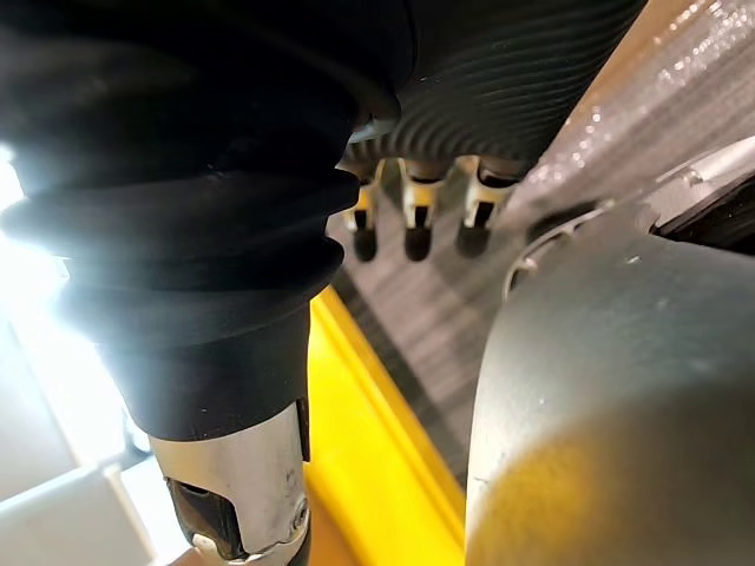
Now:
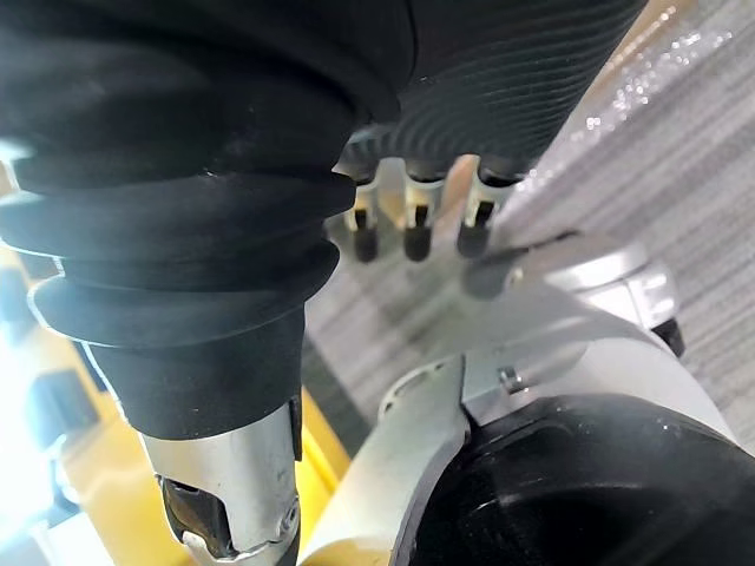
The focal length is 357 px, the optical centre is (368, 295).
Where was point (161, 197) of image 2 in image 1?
on the gripper
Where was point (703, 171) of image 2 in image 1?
out of view
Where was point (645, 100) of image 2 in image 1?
[743, 34]
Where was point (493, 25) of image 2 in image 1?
on the gripper
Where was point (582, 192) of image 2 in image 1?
[671, 136]
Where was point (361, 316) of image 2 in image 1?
[417, 276]
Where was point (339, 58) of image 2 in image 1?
on the gripper
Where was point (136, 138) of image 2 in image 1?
on the gripper
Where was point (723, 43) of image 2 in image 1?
out of view
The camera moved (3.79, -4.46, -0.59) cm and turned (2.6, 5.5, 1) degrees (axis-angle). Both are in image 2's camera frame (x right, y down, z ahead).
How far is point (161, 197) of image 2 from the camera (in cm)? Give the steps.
In image 1: it moves with the camera, so can't triangulate
Depth by eye ~ 5.1 cm
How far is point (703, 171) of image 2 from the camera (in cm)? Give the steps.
In image 1: out of view, so can't triangulate
Depth by eye ~ 46.8 cm
